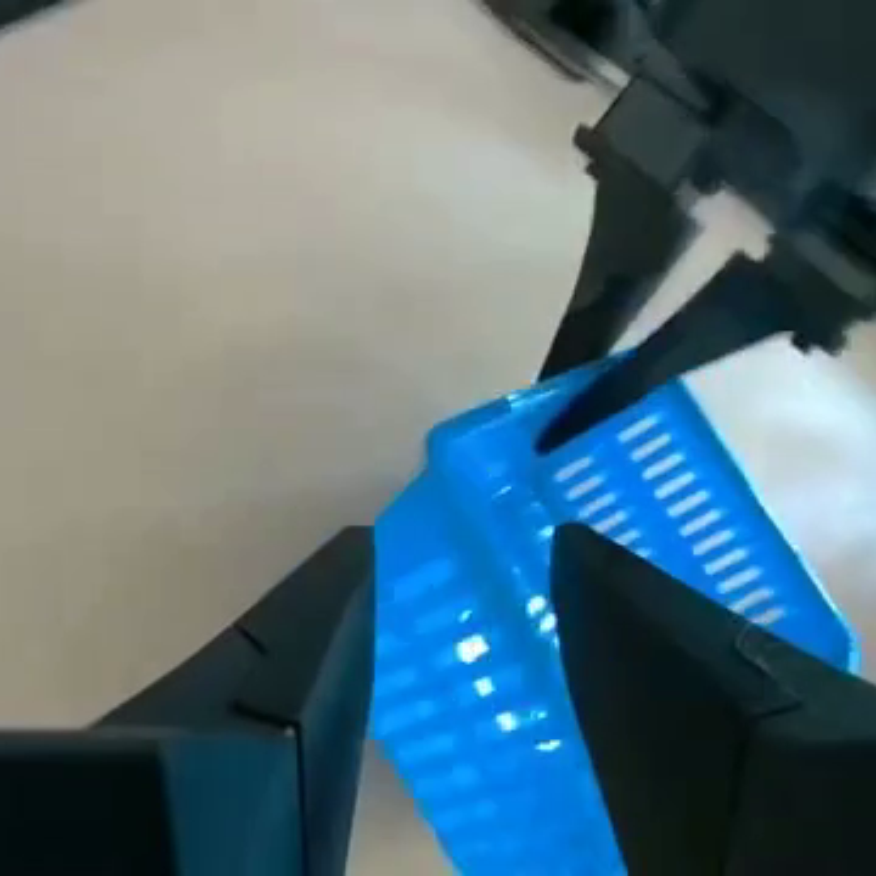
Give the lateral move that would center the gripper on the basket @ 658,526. right: 4.8 cm
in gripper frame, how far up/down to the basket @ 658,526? down: 3.1 cm
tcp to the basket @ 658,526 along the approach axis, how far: ~7.6 cm
